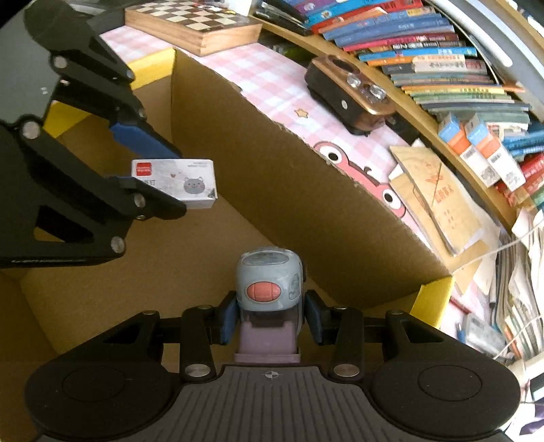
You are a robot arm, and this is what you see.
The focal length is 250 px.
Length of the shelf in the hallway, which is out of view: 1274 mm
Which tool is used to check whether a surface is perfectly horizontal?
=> A spirit level.
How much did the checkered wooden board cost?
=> Can't tell from the photo.
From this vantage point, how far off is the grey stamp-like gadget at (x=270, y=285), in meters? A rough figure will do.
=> Around 0.12 metres.
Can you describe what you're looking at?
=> A black gripper holds a grey and clear gadget over an open cardboard box, while another black robotic gripper at the left holds a small white box, with books and other items on a patterned cloth behind.
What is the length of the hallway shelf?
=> The hallway shelf is 1274 mm long.
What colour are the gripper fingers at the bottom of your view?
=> They are black.
